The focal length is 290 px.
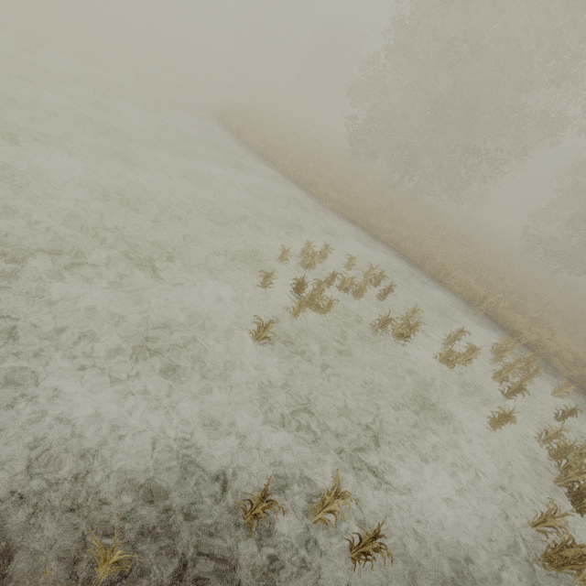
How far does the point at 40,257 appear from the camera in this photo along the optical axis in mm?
4922

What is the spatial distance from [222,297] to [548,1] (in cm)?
2365

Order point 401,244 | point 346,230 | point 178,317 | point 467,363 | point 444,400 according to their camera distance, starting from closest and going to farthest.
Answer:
point 178,317, point 444,400, point 467,363, point 346,230, point 401,244

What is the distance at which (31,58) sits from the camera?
1248cm

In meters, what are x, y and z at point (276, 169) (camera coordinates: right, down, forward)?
(-0.86, -6.26, 14.88)

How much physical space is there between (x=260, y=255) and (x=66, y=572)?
676 cm

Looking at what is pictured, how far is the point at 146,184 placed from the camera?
28.0 ft

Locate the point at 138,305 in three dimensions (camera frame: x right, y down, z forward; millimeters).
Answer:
(-2657, 213, 5047)

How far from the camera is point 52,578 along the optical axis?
7.83 feet

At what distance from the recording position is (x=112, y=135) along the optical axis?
10.1 m

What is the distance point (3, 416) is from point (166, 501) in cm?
193

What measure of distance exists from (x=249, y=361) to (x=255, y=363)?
0.12m

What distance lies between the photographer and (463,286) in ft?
41.2

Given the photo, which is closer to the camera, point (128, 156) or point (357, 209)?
point (128, 156)

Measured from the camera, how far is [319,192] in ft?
48.9

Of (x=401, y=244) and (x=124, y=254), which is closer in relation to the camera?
(x=124, y=254)

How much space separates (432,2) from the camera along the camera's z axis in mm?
15133

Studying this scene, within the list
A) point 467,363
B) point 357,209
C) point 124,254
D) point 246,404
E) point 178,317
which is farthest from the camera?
point 357,209

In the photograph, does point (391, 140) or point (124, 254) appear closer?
point (124, 254)

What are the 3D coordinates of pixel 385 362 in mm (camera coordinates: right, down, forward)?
(2196, 1633, 6922)

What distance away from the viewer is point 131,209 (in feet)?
23.8

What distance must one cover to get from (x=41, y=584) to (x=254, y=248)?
708 cm

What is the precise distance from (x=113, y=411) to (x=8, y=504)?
1.11 meters
